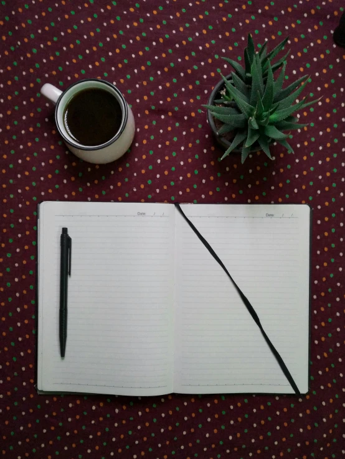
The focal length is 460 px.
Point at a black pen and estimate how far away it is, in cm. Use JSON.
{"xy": [64, 287], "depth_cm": 50.2}
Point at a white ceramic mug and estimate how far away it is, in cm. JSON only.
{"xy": [101, 149], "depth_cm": 46.0}
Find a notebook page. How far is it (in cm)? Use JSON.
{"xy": [109, 299], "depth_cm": 50.5}
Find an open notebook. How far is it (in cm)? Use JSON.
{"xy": [174, 298], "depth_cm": 50.8}
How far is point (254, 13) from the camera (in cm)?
51.2
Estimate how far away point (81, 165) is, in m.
0.512
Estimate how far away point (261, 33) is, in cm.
51.2
